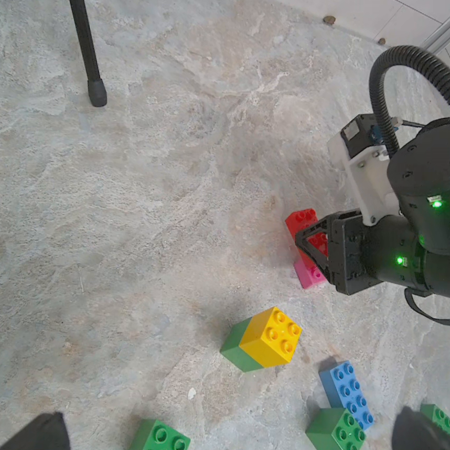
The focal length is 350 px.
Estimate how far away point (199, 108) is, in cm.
44.4
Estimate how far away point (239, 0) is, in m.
0.58
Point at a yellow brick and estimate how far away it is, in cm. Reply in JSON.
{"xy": [271, 333], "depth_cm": 28.2}
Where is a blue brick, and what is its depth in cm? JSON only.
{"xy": [342, 385], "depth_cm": 35.8}
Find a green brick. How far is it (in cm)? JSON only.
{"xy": [160, 447], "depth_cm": 24.9}
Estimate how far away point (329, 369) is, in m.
0.36
